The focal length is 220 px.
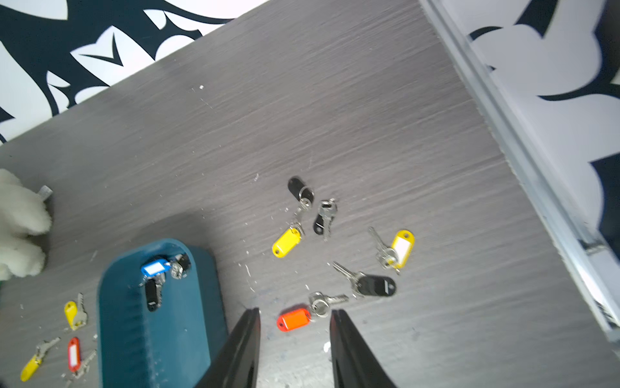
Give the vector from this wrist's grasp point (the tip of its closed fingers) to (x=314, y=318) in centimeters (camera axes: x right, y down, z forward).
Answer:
(1.7, 10.9, 20.5)

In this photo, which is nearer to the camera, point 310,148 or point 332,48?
point 310,148

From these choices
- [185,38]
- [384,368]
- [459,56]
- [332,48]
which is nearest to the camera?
[384,368]

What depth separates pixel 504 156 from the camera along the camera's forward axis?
0.28 m

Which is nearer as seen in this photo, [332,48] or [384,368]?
[384,368]

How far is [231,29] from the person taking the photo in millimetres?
451

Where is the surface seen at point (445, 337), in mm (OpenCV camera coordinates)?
(174, 160, 262)

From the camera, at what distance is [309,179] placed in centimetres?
34.0

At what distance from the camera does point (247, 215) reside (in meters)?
0.35

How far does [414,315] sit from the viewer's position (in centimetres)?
27.4

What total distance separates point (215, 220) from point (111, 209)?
0.24 meters

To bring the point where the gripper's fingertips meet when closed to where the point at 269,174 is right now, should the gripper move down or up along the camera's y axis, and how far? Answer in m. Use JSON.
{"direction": "up", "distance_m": 0.083}

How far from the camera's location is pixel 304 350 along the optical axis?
0.974ft

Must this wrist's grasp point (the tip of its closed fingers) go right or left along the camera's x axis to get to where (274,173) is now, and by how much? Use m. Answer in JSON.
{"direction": "left", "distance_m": 0.045}

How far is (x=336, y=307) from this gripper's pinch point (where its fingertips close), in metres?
0.23

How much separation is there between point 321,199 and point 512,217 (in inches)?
9.53

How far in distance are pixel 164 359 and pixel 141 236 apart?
19.8 centimetres

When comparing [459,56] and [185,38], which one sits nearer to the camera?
[459,56]

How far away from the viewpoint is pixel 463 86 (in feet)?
1.03

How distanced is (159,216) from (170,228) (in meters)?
0.03

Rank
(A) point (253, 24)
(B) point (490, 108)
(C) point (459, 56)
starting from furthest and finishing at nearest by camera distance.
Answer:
(A) point (253, 24) > (C) point (459, 56) > (B) point (490, 108)

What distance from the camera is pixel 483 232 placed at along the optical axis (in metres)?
0.27

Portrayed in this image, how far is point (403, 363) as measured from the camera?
26.8 cm

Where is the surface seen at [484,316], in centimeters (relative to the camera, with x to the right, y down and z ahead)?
(21.8, 13.4, 25.7)

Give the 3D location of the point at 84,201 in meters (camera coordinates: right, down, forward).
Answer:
(-0.459, 0.013, 0.458)

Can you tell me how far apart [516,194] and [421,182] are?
109mm

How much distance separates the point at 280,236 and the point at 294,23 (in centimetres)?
36.8
